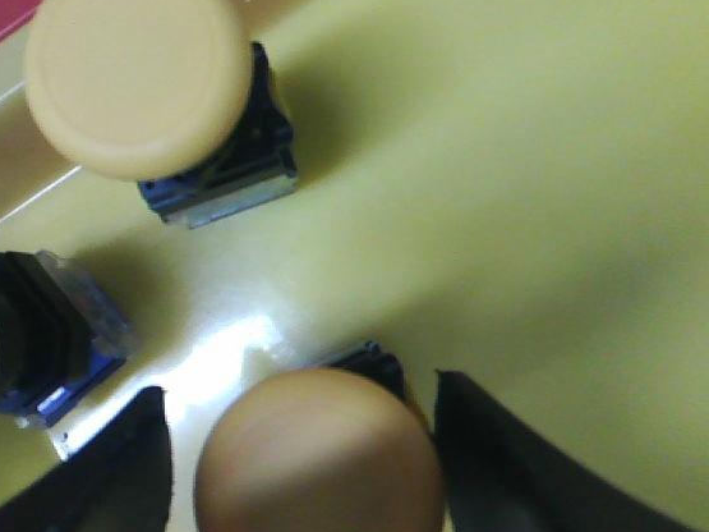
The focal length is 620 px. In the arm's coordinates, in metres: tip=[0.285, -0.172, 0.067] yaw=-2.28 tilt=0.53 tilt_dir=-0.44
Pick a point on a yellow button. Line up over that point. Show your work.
Yellow button: at (139, 54)
Going straight down, the gripper lands at: (308, 427)
Offset right in the picture ~ -0.023 m
Offset up in the picture ~ 0.065 m
Picture right, in the arm's axes = (cos(yaw), sin(yaw)) = (cos(-2.28), sin(-2.28)) = (-0.651, -0.759)
Picture up, in the arm's axes = (-sin(yaw), cos(yaw)) = (0.759, -0.651)
Move = offset right * picture right + offset up * picture up = -0.023 * (-0.651, -0.759) + 0.065 * (0.759, -0.651) = (0.064, -0.025) m
New position = tip + move = (0.285, -0.172) + (0.064, -0.025) = (0.349, -0.197) m
Length of the move = sqrt(0.064**2 + (-0.025)**2) = 0.069 m
Already lined up (within 0.02 m)? 0.069 >= 0.02, so no
